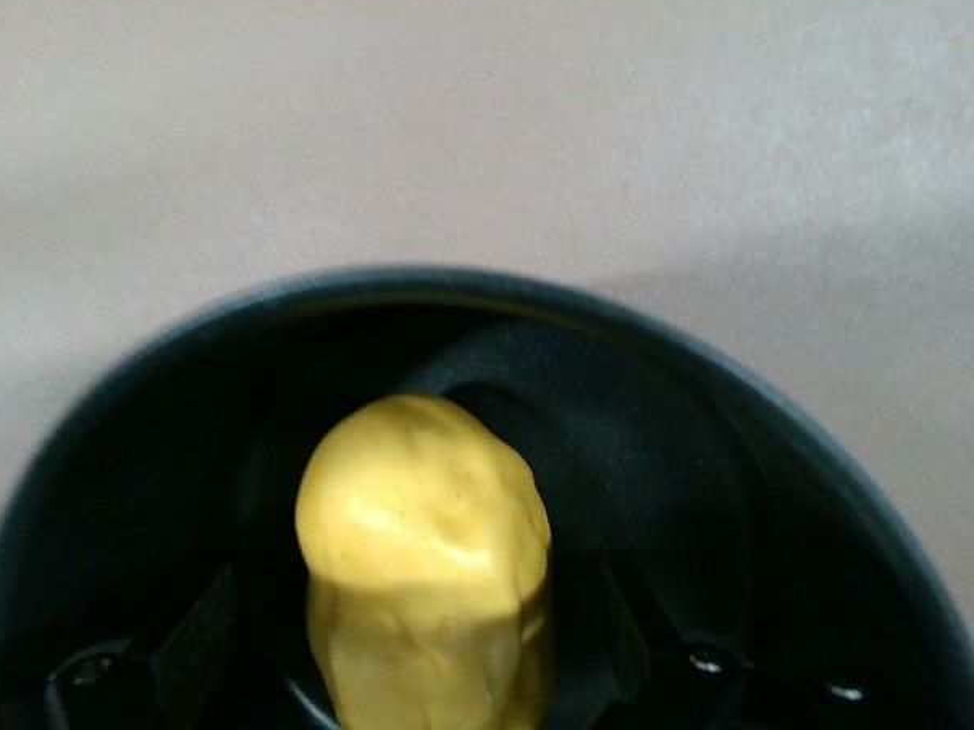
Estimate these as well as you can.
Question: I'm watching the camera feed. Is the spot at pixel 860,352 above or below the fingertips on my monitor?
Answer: In the shot, the spot at pixel 860,352 is above the fingertips.

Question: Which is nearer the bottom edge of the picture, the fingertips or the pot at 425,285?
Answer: The fingertips are closer to the bottom edge than the pot at 425,285.

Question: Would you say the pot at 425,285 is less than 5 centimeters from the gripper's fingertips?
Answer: No

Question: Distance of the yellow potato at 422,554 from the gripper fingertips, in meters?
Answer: The fingertips are 0.038 meters from the yellow potato at 422,554.

